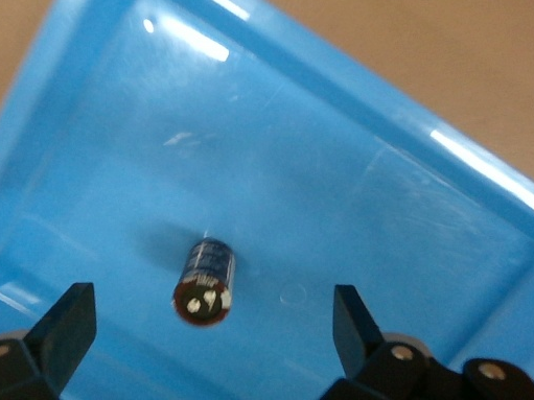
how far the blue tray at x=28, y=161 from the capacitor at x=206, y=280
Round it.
Approximately 12 centimetres.

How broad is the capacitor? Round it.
Approximately 3 centimetres.

